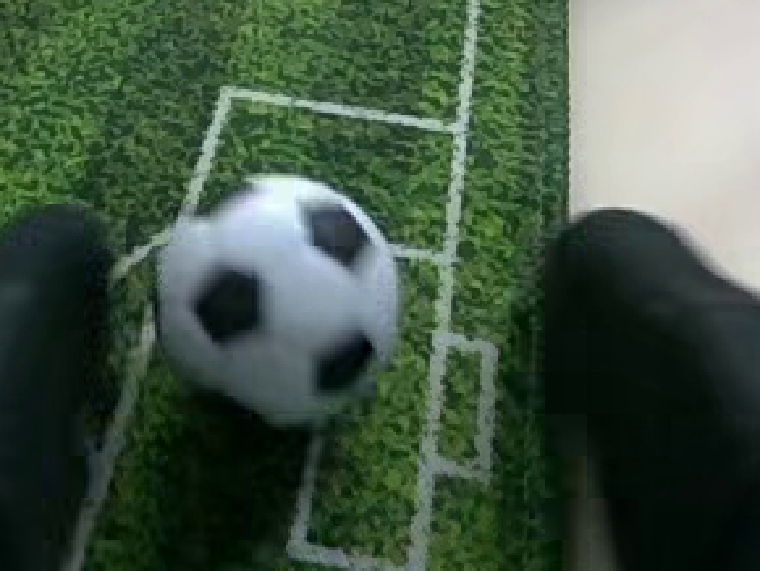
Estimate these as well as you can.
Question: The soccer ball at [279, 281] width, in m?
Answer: Probably around 0.023 m.

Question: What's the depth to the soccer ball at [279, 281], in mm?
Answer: About 90 mm.

